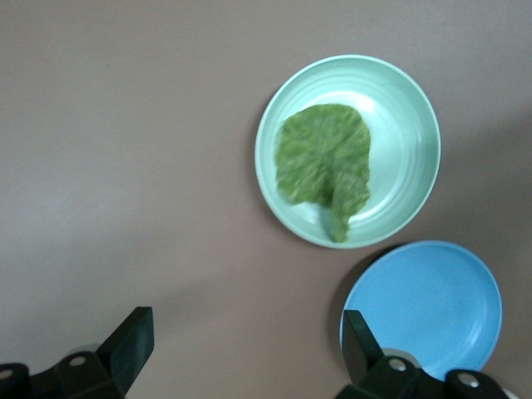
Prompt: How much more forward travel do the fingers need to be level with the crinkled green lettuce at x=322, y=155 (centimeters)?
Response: 18.8

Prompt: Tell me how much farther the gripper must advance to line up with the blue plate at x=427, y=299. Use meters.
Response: 0.216

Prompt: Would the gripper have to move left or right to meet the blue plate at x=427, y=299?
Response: right

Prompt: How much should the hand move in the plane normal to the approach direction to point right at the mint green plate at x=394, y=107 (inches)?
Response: 5.7 to the right; 5.9 up

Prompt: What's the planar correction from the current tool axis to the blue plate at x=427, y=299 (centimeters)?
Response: 20.1 to the right; 7.3 down

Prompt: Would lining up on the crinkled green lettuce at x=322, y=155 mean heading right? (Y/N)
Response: Y

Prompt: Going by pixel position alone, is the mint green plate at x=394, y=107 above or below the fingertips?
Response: above

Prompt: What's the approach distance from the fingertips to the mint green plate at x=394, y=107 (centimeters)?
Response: 19.7

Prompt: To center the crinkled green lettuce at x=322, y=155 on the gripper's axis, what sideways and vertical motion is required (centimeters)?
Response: 6.7 to the right; 9.6 up

